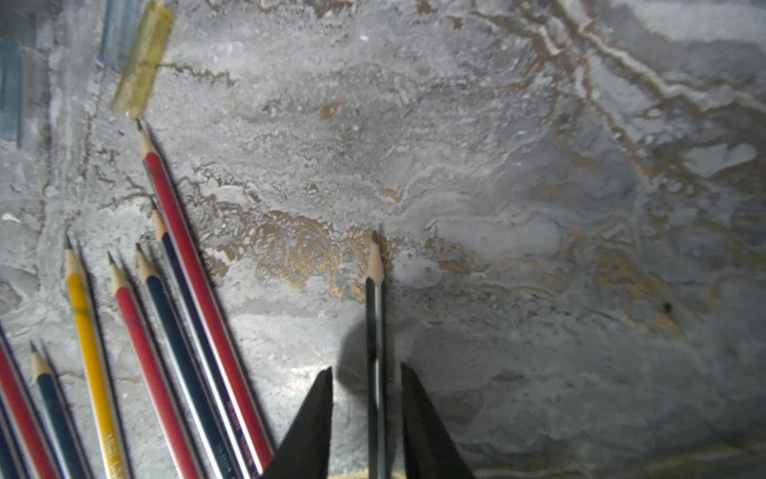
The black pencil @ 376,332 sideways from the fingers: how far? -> Laterally, the black pencil @ 376,332 lies away from the gripper tips by 1mm right.
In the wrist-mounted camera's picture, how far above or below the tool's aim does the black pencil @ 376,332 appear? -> The up/down move of the end effector in its own frame that lines it up with the black pencil @ 376,332 is 12mm up.
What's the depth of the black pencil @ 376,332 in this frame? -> From the viewpoint of this photo, the black pencil @ 376,332 is 100mm away.
